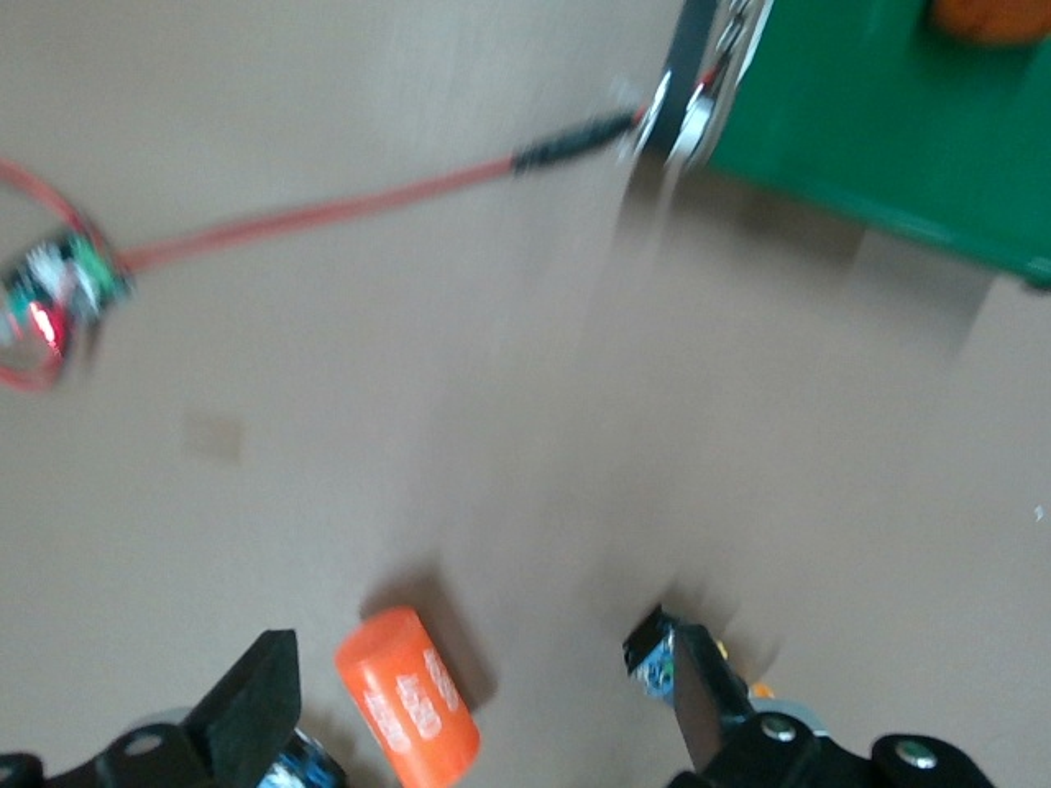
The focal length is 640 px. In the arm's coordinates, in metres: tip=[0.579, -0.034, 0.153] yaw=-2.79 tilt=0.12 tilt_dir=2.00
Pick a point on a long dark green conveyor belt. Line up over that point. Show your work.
Long dark green conveyor belt: at (887, 115)
Spot straight below the gripper: (507, 455)
Error right in the image ≈ 0.145 m
Error up in the image ≈ 0.147 m
Image right, in the arm's axes = (cos(yaw), sin(yaw)) = (cos(-2.79), sin(-2.79)) = (-0.939, -0.344)
Image up, in the arm's axes = (-sin(yaw), cos(yaw)) = (0.344, -0.939)
Move = error right * image right + error up * image up = 0.145 * (-0.939, -0.344) + 0.147 * (0.344, -0.939) = (-0.086, -0.188) m
New position = tip + move = (0.579, -0.034) + (-0.086, -0.188) = (0.493, -0.222) m
Length of the move = sqrt((-0.086)^2 + (-0.188)^2) = 0.207 m
Already lined up (within 0.02 m)? 0.207 >= 0.02, so no
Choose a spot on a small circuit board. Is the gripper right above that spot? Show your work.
Small circuit board: at (58, 296)
Spot straight below the gripper: (507, 455)
Error right in the image ≈ -0.206 m
Error up in the image ≈ 0.085 m
Image right, in the arm's axes = (cos(yaw), sin(yaw)) = (cos(-2.79), sin(-2.79)) = (-0.939, -0.344)
Image up, in the arm's axes = (-sin(yaw), cos(yaw)) = (0.344, -0.939)
Move = error right * image right + error up * image up = -0.206 * (-0.939, -0.344) + 0.085 * (0.344, -0.939) = (0.223, -0.009) m
New position = tip + move = (0.579, -0.034) + (0.223, -0.009) = (0.802, -0.043) m
Length of the move = sqrt(0.223^2 + (-0.009)^2) = 0.223 m
Lined up (within 0.02 m)? 0.223 >= 0.02, so no
